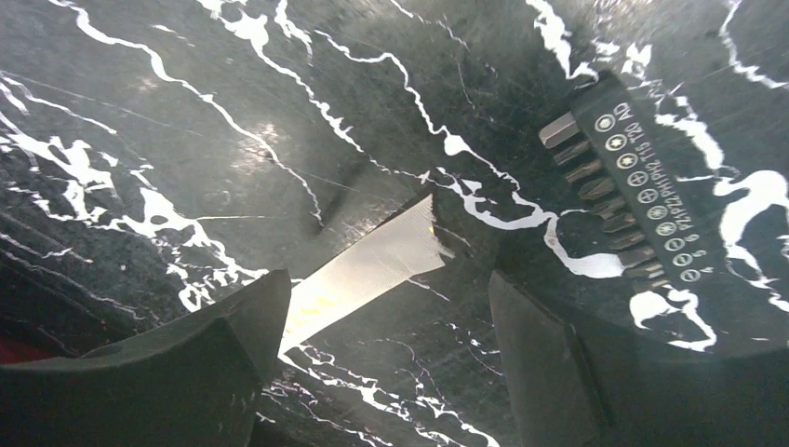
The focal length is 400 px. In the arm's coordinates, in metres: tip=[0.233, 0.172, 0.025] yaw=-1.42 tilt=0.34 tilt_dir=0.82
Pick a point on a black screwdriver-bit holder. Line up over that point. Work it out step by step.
Black screwdriver-bit holder: pixel (604, 144)
Spot straight below the gripper: (381, 256)
Offset right in the image: about 0.067 m
Offset up in the image: about 0.056 m
Image right, in the arm's axes = (cos(yaw), sin(yaw)) = (cos(-1.42), sin(-1.42)) = (0.150, -0.989)
Image up, in the arm's axes = (-sin(yaw), cos(yaw)) = (0.989, 0.150)
Move = offset right * image right + offset up * image up = 0.067 * (0.150, -0.989) + 0.056 * (0.989, 0.150) = (0.065, -0.058) m
Target = tip + move = (0.233, 0.172) + (0.065, -0.058) = (0.298, 0.114) m
Distance to move = sqrt(0.065^2 + (-0.058)^2) = 0.087 m
Lined up before moving (within 0.02 m)? 0.087 >= 0.02, so no
